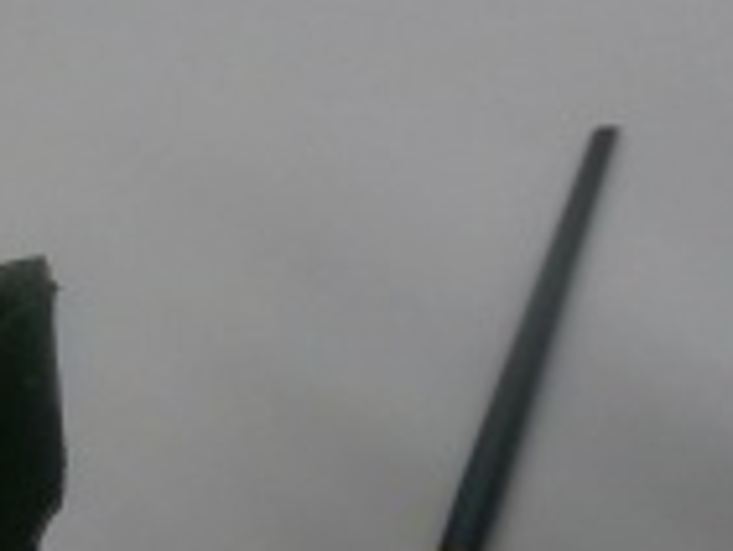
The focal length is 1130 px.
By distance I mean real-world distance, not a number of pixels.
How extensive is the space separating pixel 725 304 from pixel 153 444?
119mm

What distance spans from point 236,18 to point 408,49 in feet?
0.146

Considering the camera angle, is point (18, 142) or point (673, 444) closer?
point (673, 444)

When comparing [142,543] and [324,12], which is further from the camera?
[324,12]

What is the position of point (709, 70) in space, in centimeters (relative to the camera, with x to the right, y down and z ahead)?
(8.1, -4.8, 26.3)

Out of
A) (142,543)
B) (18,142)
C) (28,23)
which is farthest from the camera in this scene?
(28,23)

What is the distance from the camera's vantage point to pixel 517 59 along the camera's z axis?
0.269 metres

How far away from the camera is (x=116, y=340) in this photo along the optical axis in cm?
23.6

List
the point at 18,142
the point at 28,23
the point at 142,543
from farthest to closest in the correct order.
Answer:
the point at 28,23, the point at 18,142, the point at 142,543

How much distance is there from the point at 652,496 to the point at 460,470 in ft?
0.119

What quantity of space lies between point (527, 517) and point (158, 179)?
113mm

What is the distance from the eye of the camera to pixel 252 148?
0.855 ft

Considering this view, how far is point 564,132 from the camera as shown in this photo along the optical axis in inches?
10.10

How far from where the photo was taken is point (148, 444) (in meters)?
0.223

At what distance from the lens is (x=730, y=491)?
0.684 feet

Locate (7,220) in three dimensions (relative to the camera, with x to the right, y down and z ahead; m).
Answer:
(-0.080, -0.012, 0.255)

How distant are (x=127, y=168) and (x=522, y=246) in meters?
0.092

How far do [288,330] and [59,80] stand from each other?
0.092 metres

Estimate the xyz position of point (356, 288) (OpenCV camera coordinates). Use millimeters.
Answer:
(-2, 3, 239)

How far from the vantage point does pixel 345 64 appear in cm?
27.2

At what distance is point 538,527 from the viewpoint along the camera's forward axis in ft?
0.681

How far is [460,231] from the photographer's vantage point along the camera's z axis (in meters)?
0.244

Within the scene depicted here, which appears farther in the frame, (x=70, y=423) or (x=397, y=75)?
(x=397, y=75)
